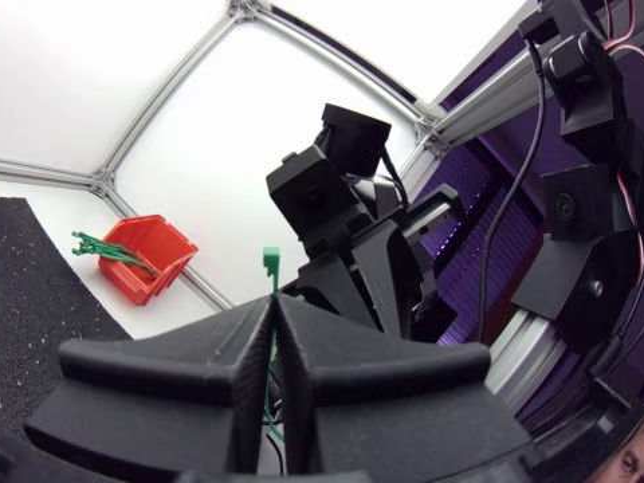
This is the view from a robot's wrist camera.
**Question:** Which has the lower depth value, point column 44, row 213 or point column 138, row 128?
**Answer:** point column 44, row 213

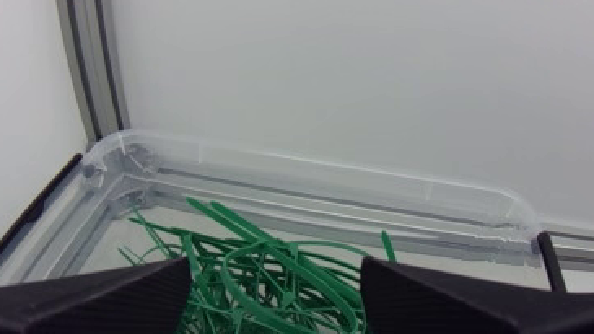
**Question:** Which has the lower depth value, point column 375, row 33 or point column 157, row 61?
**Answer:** point column 375, row 33

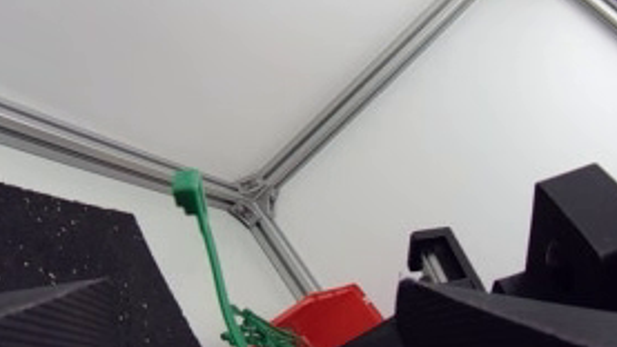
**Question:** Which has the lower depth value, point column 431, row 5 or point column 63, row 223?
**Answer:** point column 63, row 223

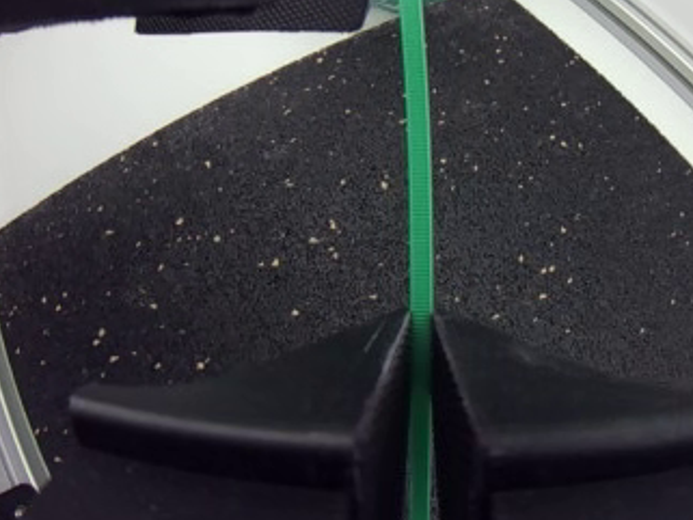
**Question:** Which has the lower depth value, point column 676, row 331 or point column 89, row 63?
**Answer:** point column 676, row 331

